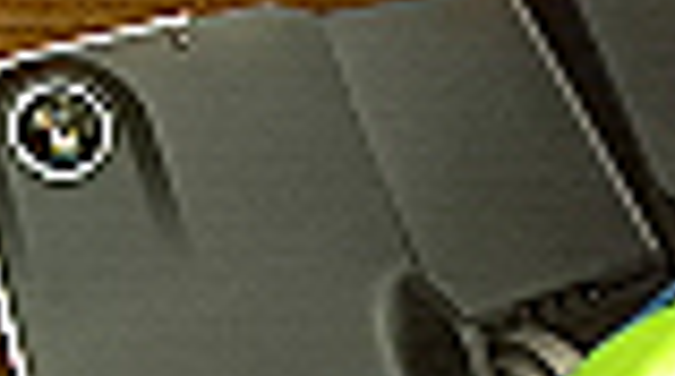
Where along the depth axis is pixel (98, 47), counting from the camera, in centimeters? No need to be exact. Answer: around 47 centimeters
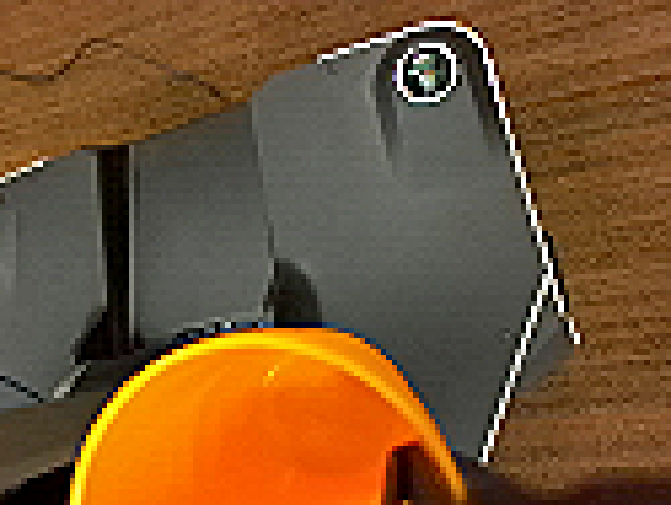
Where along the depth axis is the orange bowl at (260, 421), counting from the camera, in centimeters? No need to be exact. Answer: around 16 centimeters
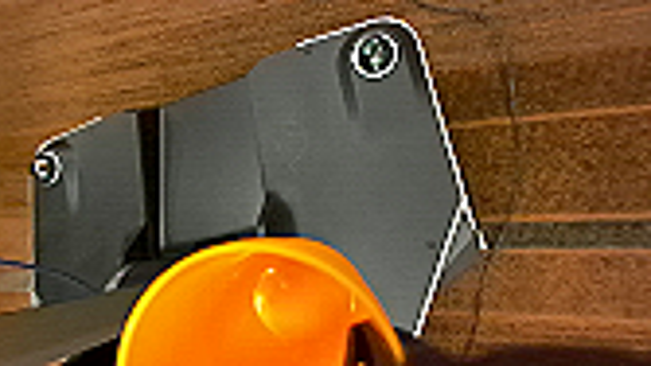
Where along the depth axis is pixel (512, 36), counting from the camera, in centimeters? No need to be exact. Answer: around 51 centimeters
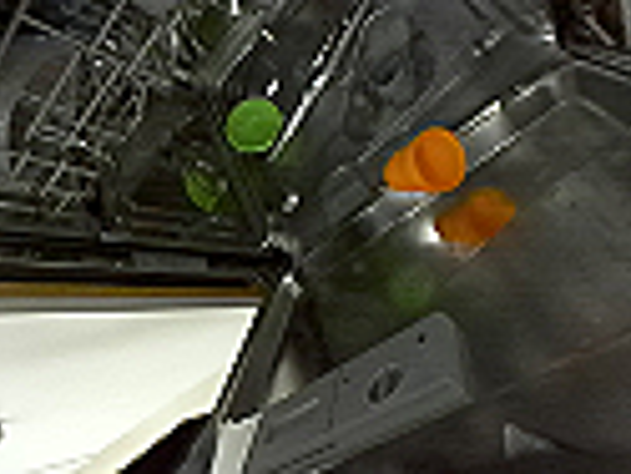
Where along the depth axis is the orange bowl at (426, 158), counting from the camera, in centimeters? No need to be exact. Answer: around 52 centimeters
